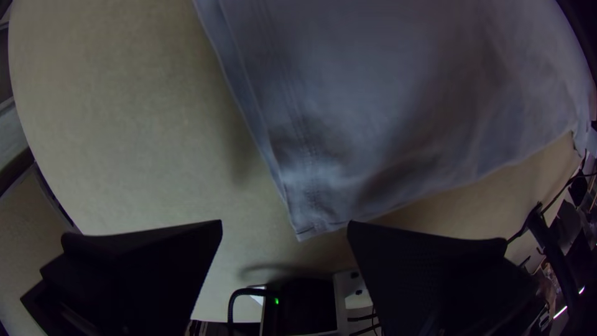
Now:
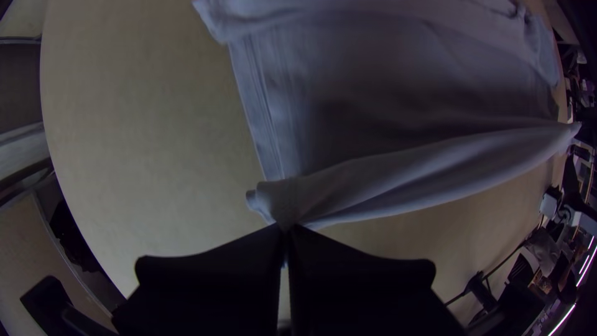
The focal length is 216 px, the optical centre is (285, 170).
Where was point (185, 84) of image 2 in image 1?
out of view
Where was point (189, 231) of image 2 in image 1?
[110, 114]
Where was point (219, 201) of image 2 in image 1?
[135, 47]
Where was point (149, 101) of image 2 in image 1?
out of view
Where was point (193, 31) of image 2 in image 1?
out of view
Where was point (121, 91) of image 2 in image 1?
out of view
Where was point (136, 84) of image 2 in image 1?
out of view
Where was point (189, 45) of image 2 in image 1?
out of view
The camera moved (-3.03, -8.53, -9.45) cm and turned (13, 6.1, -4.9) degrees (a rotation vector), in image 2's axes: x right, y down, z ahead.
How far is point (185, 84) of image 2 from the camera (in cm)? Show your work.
Same point in image 1: out of view, so can't triangulate
Depth ≈ 15.7 cm
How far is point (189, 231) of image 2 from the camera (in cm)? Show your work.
Same point in image 1: (110, 114)
Lens distortion: too large to triangulate
Depth ≈ 19.3 cm
